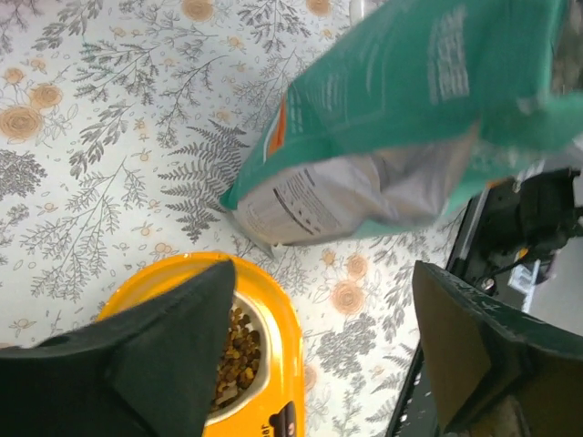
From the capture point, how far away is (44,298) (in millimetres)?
406

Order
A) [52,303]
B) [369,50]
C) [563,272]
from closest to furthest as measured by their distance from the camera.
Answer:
[369,50] → [52,303] → [563,272]

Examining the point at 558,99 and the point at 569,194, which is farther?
the point at 569,194

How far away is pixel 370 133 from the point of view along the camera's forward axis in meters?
0.22

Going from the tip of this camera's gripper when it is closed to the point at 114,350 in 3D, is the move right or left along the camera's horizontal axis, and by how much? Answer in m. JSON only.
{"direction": "left", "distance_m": 0.044}

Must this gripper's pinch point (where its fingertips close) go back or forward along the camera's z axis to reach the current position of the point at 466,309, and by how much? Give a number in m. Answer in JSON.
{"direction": "back", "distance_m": 0.057}

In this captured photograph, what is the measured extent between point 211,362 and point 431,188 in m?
0.14

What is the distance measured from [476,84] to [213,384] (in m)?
0.15

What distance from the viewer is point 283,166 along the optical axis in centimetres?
30.5

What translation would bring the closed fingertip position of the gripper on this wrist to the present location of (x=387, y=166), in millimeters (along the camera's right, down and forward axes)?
(44, -51, 76)

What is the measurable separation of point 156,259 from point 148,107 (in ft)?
0.61

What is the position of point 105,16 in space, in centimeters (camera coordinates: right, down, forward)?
(-23.0, -25.1, 51.0)

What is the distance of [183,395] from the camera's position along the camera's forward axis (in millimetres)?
102

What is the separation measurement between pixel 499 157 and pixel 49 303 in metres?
0.42

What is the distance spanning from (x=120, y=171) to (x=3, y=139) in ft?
0.38

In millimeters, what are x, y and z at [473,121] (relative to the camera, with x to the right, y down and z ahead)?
(79, -42, 164)

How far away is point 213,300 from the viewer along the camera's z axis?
0.13 m

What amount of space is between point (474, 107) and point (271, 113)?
0.39 m

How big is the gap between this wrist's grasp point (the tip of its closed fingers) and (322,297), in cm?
33.0

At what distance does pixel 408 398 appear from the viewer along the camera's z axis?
0.46 m

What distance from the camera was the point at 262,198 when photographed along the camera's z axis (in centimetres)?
35.9

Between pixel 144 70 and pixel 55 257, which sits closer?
pixel 55 257

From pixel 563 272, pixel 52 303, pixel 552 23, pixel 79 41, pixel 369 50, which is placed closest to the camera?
pixel 552 23

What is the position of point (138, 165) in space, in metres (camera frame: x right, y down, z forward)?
(-0.173, -0.061, 0.466)

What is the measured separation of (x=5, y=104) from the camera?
0.45 meters

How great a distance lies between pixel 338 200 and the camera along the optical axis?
0.28 metres

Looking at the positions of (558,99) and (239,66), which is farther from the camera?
(239,66)
